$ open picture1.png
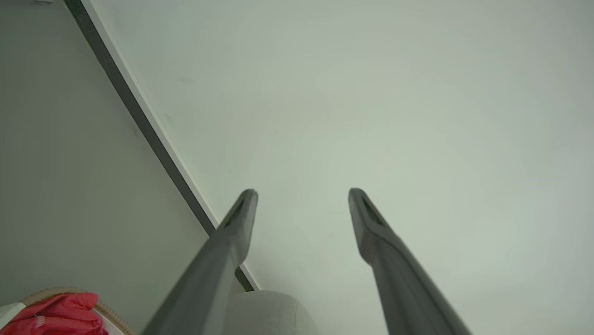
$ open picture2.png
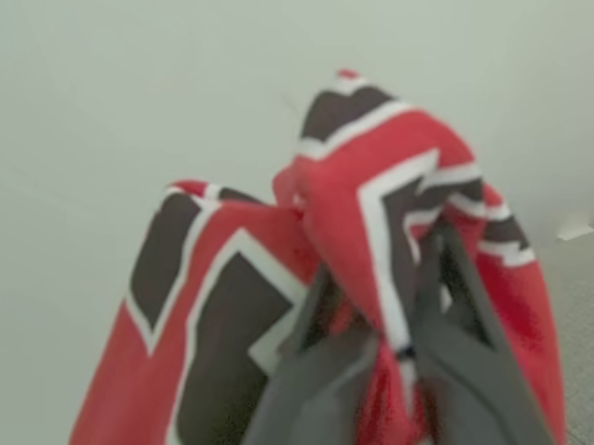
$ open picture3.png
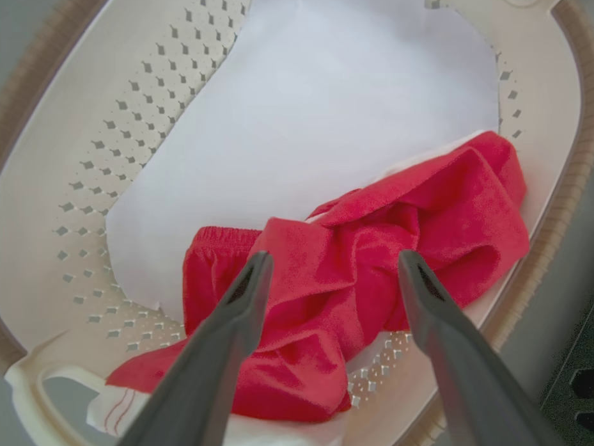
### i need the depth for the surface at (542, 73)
6.6 inches

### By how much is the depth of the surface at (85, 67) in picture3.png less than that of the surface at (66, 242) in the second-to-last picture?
19.2 inches

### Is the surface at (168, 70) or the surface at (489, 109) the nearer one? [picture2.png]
the surface at (168, 70)

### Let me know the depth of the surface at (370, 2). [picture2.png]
27.5 inches

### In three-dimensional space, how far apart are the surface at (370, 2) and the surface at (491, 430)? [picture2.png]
26.5 inches

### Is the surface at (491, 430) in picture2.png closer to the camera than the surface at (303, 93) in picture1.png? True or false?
true

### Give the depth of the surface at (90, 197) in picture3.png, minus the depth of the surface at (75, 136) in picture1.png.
-11.2 inches

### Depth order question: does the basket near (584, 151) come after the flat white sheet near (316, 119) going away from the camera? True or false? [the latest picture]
false

